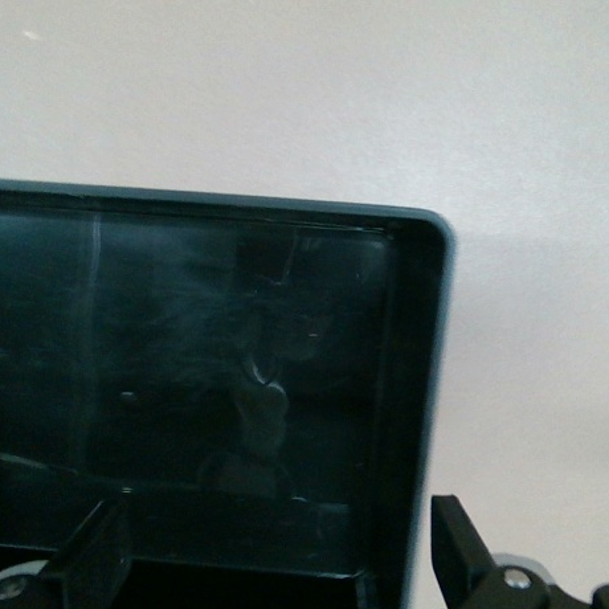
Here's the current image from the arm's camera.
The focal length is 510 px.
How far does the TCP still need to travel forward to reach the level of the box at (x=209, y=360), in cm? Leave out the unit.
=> 14.4
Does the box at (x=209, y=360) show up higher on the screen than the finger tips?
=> yes
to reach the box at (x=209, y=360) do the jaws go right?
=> no
